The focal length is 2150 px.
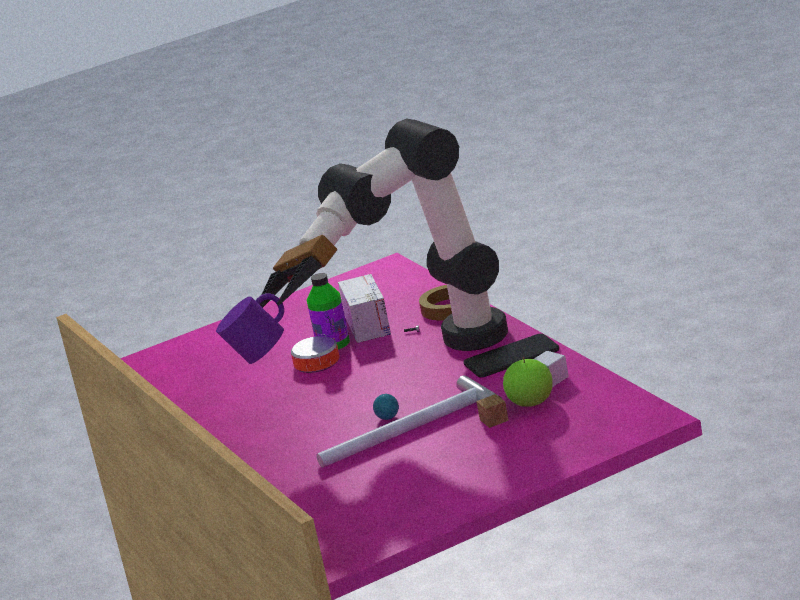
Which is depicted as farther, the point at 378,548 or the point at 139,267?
the point at 139,267

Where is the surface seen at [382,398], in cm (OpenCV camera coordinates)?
(-3.0, 16.7, 362.9)

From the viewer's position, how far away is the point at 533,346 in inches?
149.10

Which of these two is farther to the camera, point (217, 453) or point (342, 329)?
point (342, 329)

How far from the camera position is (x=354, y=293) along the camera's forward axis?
13.025 ft

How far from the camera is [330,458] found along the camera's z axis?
3524mm

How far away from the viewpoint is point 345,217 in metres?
3.69

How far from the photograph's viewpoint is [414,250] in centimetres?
596.0

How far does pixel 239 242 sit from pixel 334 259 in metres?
0.38

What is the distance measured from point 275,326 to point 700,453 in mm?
1400

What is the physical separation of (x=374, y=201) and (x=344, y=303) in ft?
1.11

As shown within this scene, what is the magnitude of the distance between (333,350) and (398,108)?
329.6 centimetres

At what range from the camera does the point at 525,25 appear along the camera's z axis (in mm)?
7663

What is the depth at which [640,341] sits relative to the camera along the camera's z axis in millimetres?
5191

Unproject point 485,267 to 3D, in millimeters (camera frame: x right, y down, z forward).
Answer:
(151, -57, 3794)

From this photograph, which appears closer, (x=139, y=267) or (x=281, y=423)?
(x=281, y=423)

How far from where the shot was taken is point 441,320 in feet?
13.04
